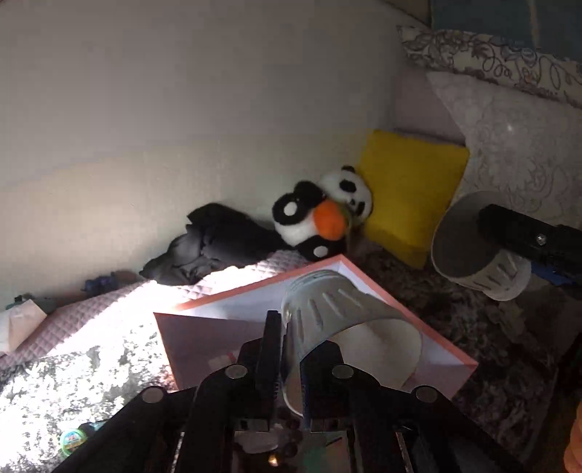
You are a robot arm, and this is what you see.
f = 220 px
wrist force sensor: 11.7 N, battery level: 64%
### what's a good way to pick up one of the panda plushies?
squeeze it gently around the body, since it's soft and will give a bit.

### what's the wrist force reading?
11.7 N

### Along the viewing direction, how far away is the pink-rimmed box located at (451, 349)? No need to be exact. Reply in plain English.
In this image, the depth of the pink-rimmed box located at (451, 349) is roughly 11 inches.

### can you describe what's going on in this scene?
it looks like a bed or couch with a patterned cover, pushed up against a plain wall and partly lit by bright light. there's an open box in the middle, with stuffed toys, dark crumpled fabric and cushions behind it. parts of a dark gripper stick into the view from the bottom and the right.

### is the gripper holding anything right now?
it doesn't look like it's gripping anything, just hovering over the open box with its pale, curved fingertips.

